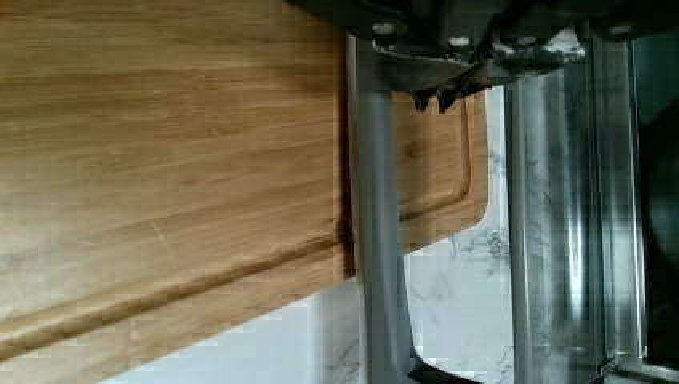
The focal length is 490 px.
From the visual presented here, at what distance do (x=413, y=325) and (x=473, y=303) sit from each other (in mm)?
47

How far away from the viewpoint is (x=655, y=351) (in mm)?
289

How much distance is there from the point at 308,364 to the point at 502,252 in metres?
0.142

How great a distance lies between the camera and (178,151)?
152 mm

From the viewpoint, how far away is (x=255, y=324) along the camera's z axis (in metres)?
0.187

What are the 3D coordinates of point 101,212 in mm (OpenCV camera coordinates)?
(-68, 7, 138)

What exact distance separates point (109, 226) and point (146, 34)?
5.8cm

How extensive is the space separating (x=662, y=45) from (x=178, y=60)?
30.8 centimetres

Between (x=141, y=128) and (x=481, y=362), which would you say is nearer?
(x=141, y=128)

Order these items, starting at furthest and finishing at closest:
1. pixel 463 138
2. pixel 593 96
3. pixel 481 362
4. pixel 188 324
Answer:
pixel 593 96, pixel 481 362, pixel 463 138, pixel 188 324

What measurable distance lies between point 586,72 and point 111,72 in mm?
278

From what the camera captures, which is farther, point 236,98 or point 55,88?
point 236,98

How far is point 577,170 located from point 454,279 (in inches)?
4.61

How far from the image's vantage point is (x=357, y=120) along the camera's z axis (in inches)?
7.33

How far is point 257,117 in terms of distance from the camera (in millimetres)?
170

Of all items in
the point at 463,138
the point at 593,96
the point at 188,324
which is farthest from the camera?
the point at 593,96

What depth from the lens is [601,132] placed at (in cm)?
30.4

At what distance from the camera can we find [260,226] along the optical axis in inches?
6.64

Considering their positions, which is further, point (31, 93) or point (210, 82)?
point (210, 82)

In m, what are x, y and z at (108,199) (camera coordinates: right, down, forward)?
(-0.067, 0.003, 0.139)

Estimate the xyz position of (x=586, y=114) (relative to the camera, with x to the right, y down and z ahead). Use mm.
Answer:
(149, -45, 309)

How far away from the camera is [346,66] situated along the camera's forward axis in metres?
0.195

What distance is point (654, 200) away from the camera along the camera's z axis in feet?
0.951
